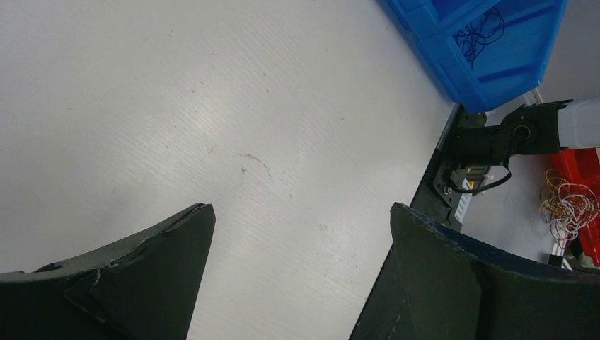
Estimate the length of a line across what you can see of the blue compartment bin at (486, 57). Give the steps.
True size ≈ 20.3 cm
Edges: (441, 81), (560, 22)
Size in the image = sqrt((560 - 441)^2 + (81 - 22)^2) = 133 px
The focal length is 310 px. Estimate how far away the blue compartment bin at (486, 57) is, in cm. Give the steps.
Depth = focal length * true size / size in the image = 310 * 20.3 / 133 = 47.3 cm
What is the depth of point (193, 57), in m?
0.279
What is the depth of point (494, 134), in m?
0.440
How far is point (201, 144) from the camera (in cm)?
28.2
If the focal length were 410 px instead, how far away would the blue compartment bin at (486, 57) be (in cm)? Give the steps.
Depth = focal length * true size / size in the image = 410 * 20.3 / 133 = 62.6 cm
